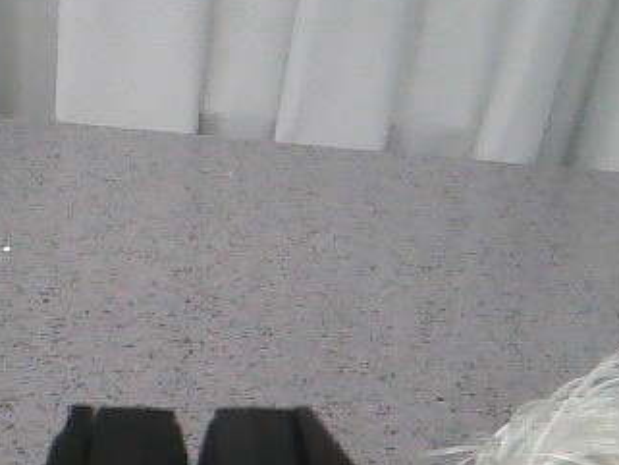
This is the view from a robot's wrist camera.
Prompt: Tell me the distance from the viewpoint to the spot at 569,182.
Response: Roughly 69.1 centimeters from the viewpoint.

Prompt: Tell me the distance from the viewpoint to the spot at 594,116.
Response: Roughly 73.1 centimeters from the viewpoint.

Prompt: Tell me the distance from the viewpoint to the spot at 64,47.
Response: Roughly 64.7 centimeters from the viewpoint.

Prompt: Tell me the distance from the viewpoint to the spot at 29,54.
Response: Roughly 67.3 centimeters from the viewpoint.

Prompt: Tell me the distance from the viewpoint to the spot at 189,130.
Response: Roughly 69.0 centimeters from the viewpoint.

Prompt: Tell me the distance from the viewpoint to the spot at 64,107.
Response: Roughly 67.2 centimeters from the viewpoint.

